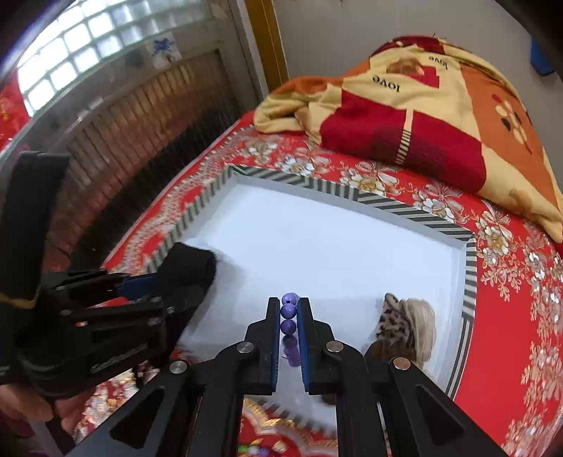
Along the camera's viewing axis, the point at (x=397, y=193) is 258 mm out.
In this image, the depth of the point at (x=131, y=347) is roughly 75 mm.
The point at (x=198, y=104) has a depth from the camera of 432 mm.
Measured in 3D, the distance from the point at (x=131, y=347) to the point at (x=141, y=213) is 458 mm.
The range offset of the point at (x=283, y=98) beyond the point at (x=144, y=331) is 272 mm.
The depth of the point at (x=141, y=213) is 426 mm.
